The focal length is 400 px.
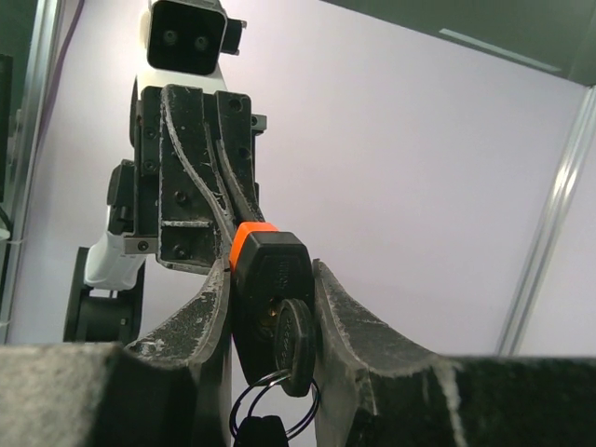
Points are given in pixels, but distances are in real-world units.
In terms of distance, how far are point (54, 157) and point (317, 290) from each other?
2.372 feet

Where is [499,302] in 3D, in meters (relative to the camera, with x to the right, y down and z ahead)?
(0.434, 0.170, 0.880)

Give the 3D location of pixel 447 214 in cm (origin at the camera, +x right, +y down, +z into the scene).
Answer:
(30.0, -1.8, 82.2)

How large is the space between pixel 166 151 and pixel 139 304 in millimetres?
402

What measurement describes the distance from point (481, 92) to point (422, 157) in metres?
0.167

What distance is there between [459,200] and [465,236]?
76 millimetres

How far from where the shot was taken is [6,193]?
2.185 ft

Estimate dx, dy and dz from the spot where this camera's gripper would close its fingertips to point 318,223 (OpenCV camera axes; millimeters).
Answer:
(46, -18, 636)

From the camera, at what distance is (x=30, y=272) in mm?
711

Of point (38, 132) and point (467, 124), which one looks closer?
point (38, 132)

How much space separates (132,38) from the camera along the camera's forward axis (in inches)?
26.06

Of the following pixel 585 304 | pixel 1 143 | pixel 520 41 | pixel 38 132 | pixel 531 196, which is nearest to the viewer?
pixel 1 143

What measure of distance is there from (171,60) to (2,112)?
1.433 feet

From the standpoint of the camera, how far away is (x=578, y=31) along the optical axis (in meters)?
1.103

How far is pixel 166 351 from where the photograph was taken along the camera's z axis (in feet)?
0.232

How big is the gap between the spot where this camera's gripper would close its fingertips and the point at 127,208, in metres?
0.216

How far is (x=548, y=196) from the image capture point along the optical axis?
84.8cm

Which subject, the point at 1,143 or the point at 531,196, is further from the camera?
the point at 531,196

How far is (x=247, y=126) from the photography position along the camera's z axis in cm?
21.3

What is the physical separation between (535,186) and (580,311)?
0.254m

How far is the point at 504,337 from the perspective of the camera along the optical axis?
0.891 m

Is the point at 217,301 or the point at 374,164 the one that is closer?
the point at 217,301

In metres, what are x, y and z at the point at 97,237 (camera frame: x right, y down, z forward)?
(-0.367, 0.025, 0.717)

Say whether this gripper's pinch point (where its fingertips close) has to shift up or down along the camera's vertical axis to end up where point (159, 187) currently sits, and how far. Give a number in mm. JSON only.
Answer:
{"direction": "up", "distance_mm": 36}

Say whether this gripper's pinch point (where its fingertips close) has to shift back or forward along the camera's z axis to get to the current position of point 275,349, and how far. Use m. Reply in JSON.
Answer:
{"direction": "back", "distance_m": 0.035}

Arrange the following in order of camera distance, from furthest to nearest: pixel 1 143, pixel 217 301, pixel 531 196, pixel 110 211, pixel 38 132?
pixel 531 196
pixel 38 132
pixel 1 143
pixel 110 211
pixel 217 301

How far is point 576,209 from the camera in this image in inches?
32.18
